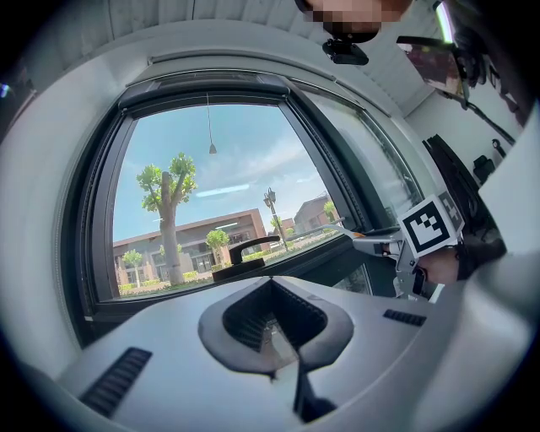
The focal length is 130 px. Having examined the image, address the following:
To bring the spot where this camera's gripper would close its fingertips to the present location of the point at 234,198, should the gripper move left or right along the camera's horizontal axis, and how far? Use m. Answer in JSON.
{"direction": "left", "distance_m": 0.119}

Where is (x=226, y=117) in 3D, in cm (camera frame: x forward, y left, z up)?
(48.9, 19.9, 45.4)

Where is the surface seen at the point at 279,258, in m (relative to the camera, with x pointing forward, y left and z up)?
(0.297, -0.025, -0.104)

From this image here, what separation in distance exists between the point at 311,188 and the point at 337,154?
162 millimetres

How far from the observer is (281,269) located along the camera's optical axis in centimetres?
26.1

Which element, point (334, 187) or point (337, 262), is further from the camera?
point (334, 187)

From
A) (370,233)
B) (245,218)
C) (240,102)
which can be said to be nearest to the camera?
(370,233)

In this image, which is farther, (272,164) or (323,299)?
(272,164)

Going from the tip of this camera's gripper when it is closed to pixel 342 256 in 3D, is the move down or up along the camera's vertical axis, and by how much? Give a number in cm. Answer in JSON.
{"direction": "down", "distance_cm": 5.4}

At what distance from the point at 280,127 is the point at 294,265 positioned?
610mm

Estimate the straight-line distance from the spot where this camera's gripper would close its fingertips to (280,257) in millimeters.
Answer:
199

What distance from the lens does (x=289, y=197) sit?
1.460 ft

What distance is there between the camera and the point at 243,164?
43.7 centimetres

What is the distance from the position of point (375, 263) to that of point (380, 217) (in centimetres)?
16.9

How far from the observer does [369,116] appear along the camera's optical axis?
129.9 centimetres

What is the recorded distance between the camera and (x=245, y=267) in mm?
266

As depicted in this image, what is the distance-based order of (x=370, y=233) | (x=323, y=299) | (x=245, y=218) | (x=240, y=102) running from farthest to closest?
(x=240, y=102) > (x=245, y=218) > (x=370, y=233) > (x=323, y=299)

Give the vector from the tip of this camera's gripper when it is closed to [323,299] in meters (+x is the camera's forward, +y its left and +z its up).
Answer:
(-0.046, -0.024, 0.003)

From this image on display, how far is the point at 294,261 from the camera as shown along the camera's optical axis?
0.274 m

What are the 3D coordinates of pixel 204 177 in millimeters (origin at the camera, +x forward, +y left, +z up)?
(386, 214, 125)

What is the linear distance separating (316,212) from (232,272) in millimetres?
349

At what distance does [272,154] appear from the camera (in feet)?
1.586

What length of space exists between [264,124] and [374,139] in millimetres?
1817

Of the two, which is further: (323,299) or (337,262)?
(337,262)

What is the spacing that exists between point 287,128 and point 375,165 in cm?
114.3

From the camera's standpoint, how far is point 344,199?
1.321ft

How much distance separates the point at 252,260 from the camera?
11.00 inches
